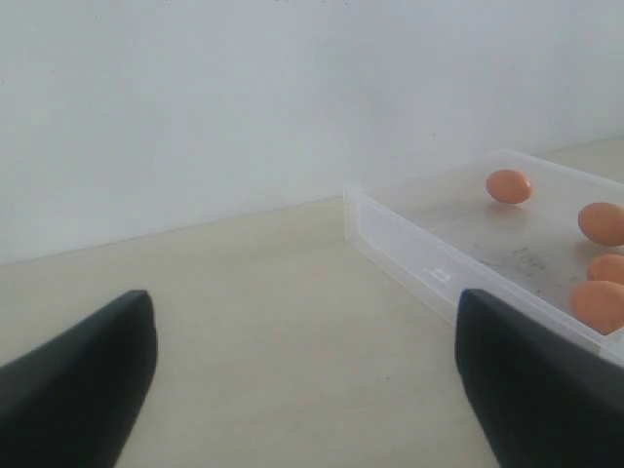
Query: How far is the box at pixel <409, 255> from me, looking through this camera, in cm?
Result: ~47.0 cm
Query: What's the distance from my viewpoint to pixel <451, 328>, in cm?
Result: ~42.7 cm
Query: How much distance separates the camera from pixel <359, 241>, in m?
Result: ~0.561 m
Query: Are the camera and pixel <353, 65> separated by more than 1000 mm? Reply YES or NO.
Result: NO
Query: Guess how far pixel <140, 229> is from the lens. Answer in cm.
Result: ~64.9 cm
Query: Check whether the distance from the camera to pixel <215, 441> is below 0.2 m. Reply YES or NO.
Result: NO
